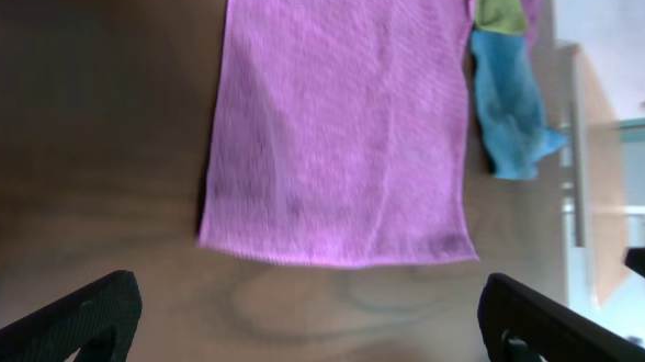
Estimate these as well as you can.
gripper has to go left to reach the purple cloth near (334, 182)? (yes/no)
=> no
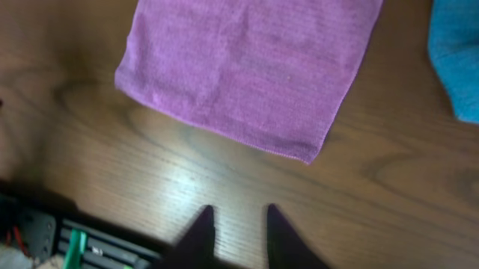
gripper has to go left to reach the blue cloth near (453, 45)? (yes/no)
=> no
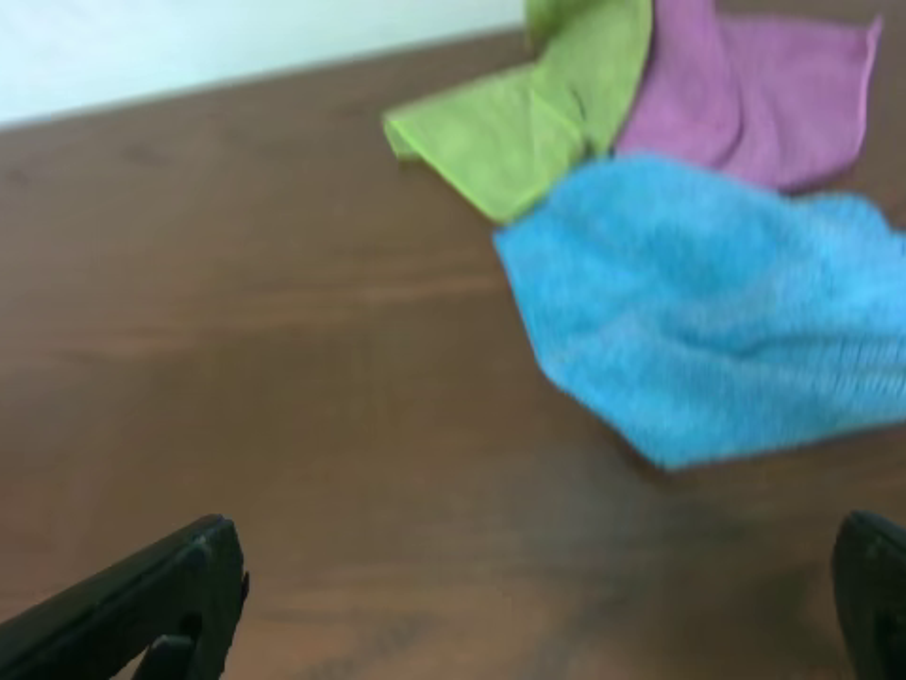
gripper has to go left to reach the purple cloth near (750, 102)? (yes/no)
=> no
